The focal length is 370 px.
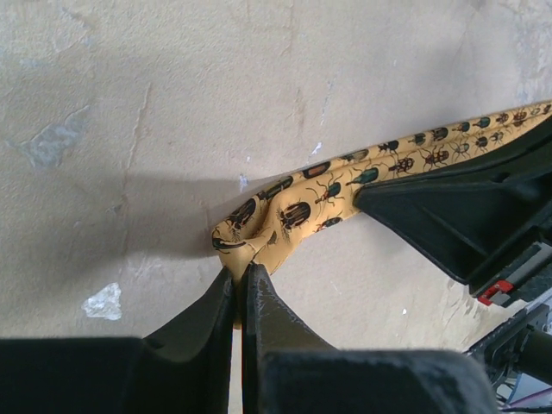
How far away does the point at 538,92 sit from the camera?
0.41m

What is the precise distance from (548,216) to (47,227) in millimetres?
222

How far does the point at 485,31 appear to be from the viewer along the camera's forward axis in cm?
31.2

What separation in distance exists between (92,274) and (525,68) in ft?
1.42

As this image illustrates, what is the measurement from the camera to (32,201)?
5.21 inches

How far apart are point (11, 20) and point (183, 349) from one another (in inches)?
4.86

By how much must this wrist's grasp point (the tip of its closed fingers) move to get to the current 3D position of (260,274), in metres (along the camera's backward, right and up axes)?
(0.016, 0.006, 0.002)

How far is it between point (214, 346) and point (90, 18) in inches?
4.99

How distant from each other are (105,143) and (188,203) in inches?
1.77

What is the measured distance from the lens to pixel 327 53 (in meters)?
0.21

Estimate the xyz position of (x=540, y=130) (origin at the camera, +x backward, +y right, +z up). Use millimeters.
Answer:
(-197, 139, 40)

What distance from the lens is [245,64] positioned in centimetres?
17.7

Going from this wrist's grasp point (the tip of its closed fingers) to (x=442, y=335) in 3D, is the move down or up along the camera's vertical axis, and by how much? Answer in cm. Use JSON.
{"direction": "down", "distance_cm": 10.7}

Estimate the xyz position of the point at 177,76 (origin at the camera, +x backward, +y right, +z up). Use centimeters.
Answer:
(-15.8, -4.2, 5.6)

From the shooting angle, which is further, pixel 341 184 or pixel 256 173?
pixel 341 184

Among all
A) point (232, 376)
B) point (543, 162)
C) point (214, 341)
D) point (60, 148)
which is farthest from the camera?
point (543, 162)

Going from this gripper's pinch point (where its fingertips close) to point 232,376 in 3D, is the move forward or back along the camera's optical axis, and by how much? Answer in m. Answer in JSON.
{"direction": "back", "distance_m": 0.103}

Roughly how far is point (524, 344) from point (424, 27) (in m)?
0.46

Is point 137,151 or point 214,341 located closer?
point 214,341

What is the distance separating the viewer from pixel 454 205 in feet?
0.69

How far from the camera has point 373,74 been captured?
0.775 ft

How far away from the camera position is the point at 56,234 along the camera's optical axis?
14.0 centimetres

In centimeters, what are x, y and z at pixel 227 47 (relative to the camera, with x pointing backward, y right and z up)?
(-16.9, -2.3, 7.3)

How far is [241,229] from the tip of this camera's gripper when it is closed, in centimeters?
3.5

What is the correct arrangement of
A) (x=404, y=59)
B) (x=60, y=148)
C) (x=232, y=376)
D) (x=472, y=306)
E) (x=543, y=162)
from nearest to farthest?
(x=232, y=376)
(x=60, y=148)
(x=543, y=162)
(x=404, y=59)
(x=472, y=306)

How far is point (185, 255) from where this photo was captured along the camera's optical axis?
0.18 m

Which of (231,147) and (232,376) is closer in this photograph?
(232,376)
